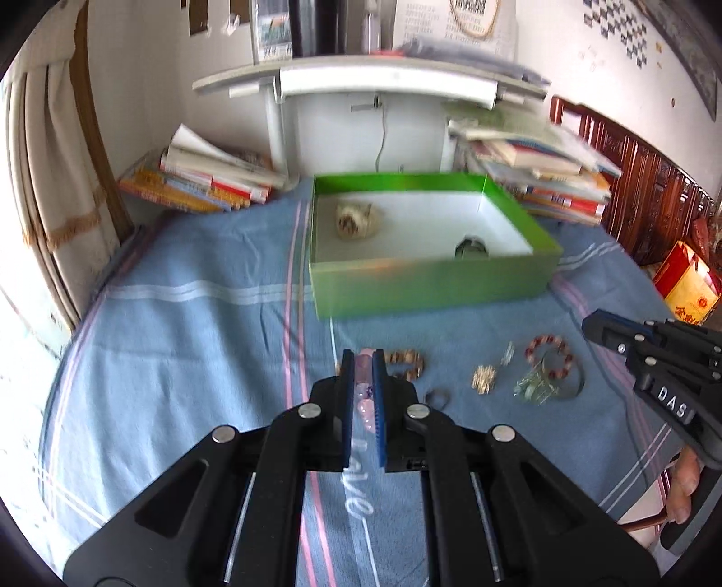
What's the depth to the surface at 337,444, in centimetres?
Somewhere near 6.7 cm.
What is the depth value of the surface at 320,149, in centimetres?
That's 54.0 cm.
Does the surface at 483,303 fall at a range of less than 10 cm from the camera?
No.
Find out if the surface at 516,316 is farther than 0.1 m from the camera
Yes.
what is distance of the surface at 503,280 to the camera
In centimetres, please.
I'd estimate 26.5 cm.
